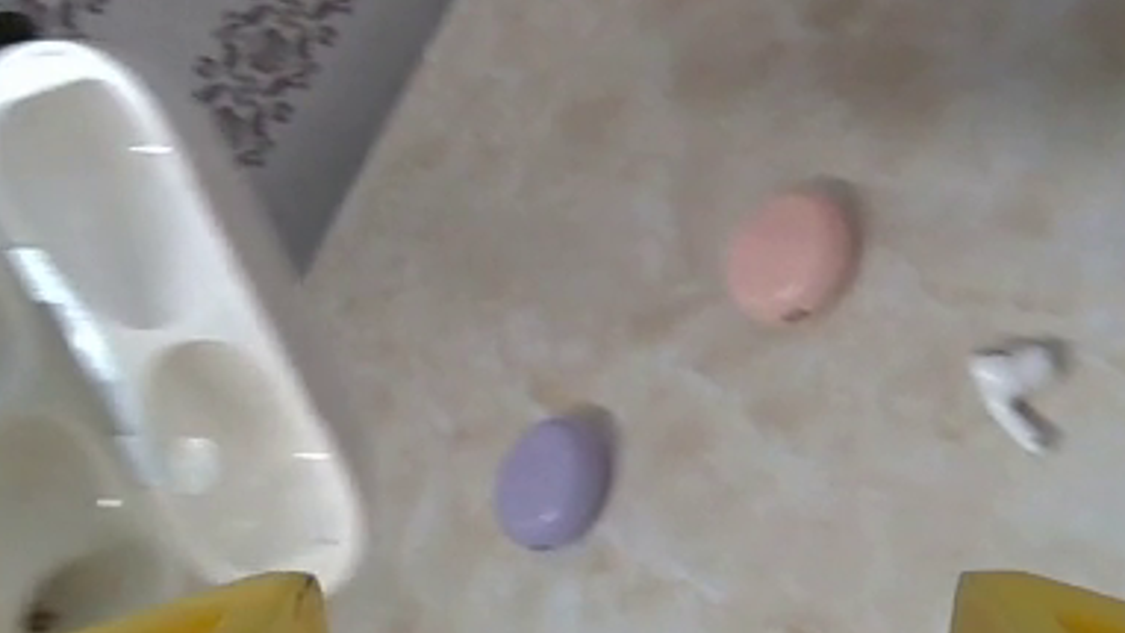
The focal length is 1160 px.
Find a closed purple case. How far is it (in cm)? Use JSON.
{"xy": [552, 481], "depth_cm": 42.7}
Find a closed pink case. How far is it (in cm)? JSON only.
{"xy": [793, 251], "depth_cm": 39.5}
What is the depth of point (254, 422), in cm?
11.1
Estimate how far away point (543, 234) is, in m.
0.55
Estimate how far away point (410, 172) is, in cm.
68.1
